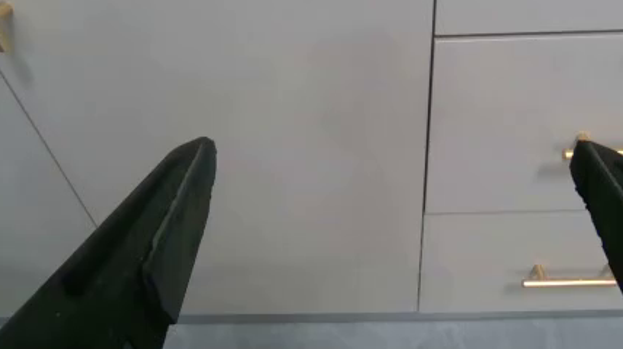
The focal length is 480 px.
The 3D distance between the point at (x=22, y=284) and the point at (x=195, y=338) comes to 288 millimetres.
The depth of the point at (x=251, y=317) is 852 millimetres.
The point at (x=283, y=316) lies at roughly 841 millimetres from the camera.
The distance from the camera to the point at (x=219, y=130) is 537 millimetres.
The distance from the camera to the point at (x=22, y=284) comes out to 826 millimetres.
